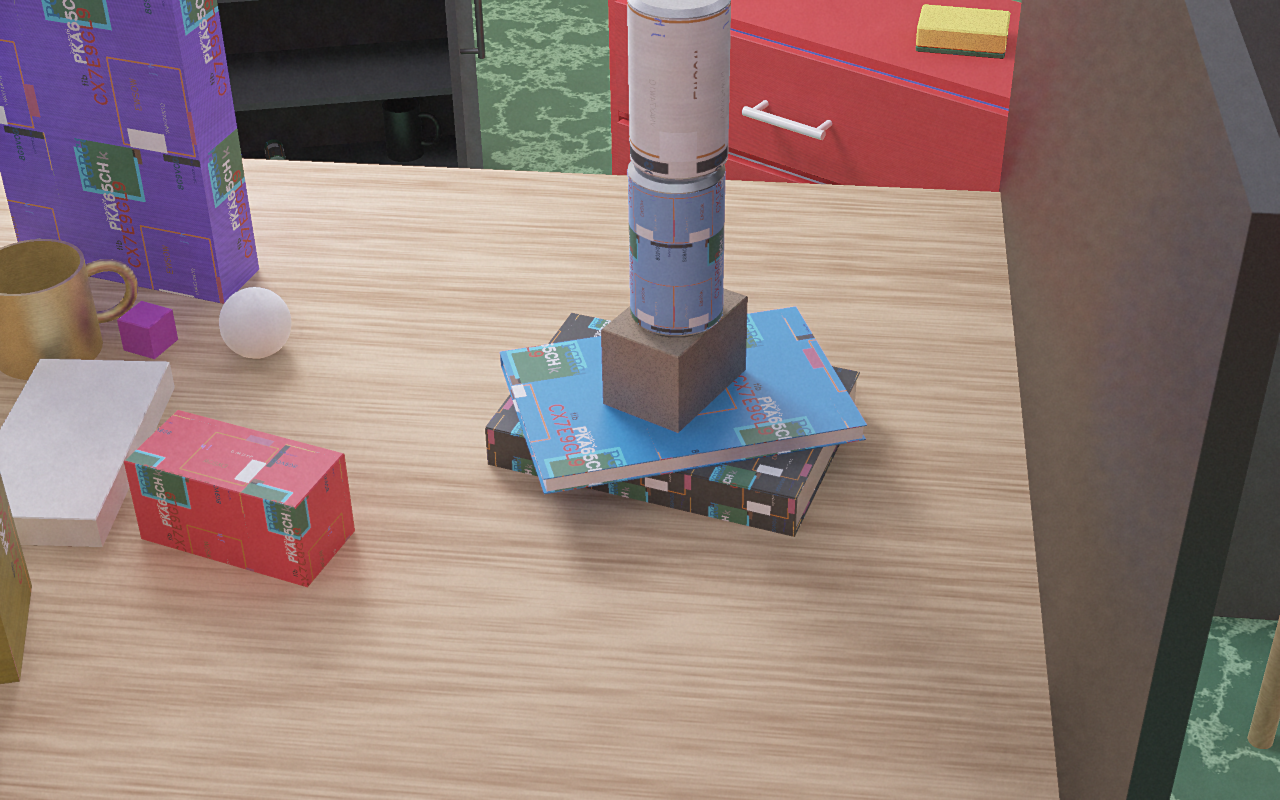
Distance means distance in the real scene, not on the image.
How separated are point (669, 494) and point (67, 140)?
592mm

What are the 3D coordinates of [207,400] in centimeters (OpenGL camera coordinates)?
(-33.6, 0.0, -141.3)

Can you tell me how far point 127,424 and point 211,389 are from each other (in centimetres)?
9.4

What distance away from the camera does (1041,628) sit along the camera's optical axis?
1195 mm

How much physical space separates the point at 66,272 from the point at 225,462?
333mm

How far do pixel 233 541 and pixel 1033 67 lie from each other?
0.72m

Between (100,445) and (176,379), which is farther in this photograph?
(176,379)

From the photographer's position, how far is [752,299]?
152.0cm

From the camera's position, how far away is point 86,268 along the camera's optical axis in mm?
1444

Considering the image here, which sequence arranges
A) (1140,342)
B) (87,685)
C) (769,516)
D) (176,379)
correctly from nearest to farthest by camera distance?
(1140,342), (87,685), (769,516), (176,379)

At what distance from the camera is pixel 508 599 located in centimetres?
122.4

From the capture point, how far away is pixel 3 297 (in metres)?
1.39

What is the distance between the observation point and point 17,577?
1.20 meters

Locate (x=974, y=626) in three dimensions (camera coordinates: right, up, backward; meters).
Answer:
(0.220, -0.149, -1.197)

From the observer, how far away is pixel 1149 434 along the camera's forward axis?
2.797 feet

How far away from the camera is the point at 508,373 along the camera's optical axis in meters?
1.35

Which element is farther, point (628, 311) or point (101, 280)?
point (101, 280)
